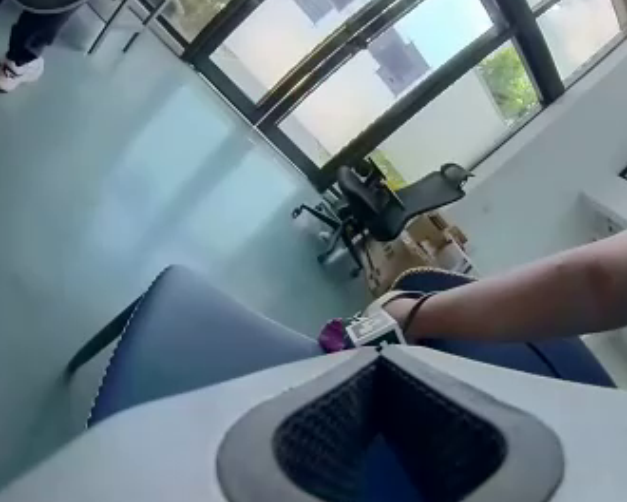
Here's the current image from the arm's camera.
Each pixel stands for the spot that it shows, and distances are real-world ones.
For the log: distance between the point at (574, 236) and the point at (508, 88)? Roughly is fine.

About 7 ft

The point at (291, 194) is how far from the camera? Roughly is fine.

About 7 ft

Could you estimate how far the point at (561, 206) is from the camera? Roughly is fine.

About 9 ft

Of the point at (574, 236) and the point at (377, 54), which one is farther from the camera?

The point at (574, 236)

